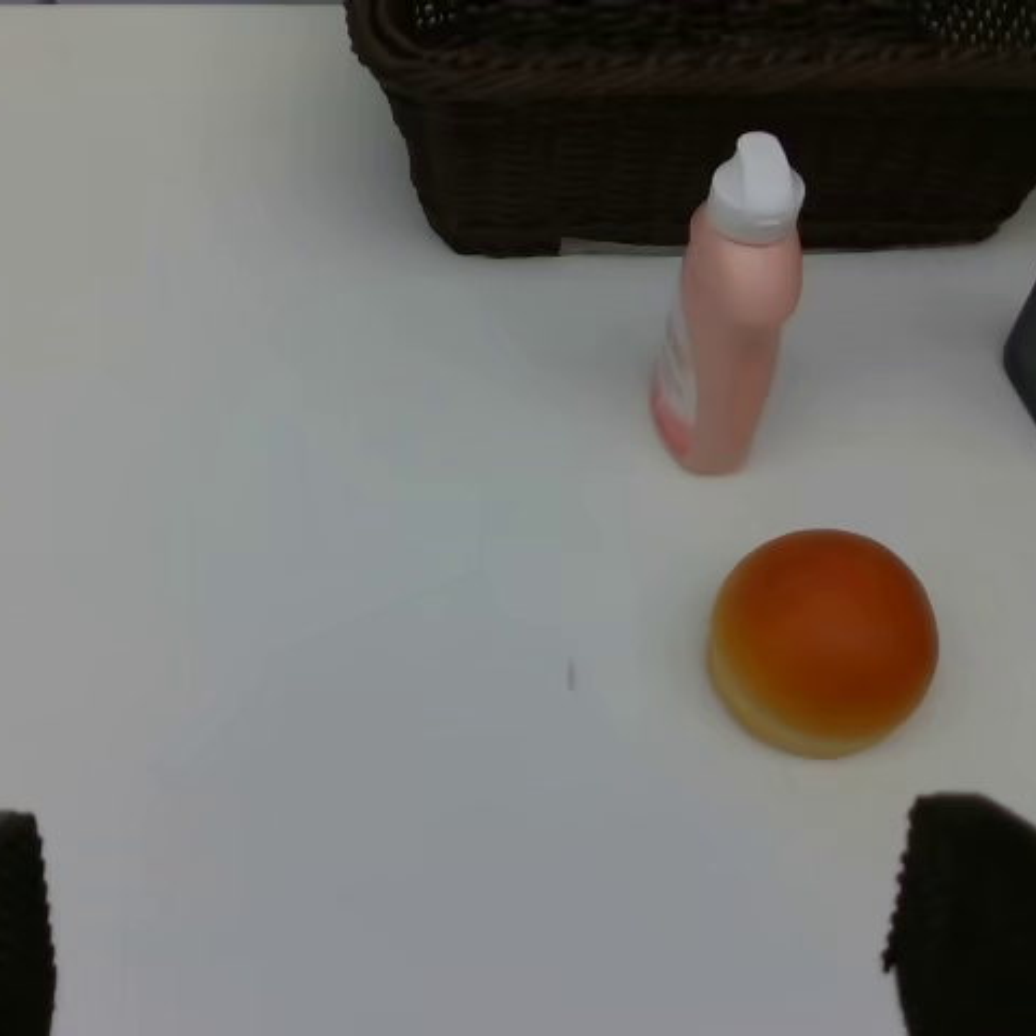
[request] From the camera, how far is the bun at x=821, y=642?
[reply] Roughly 0.385 m.
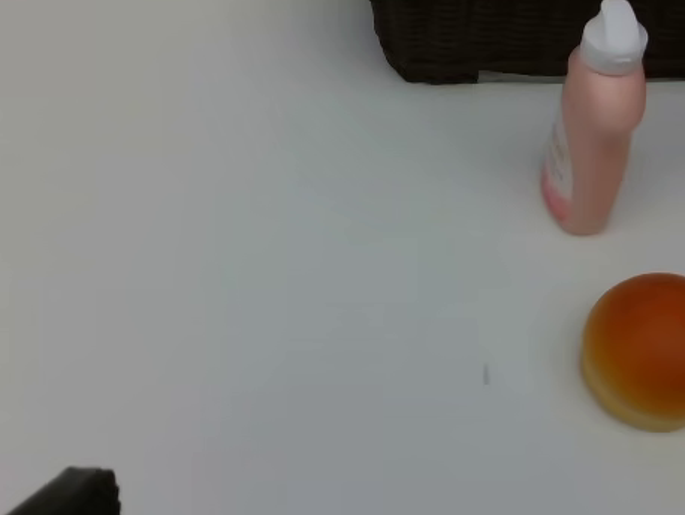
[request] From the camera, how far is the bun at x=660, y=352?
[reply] Roughly 0.385 m.
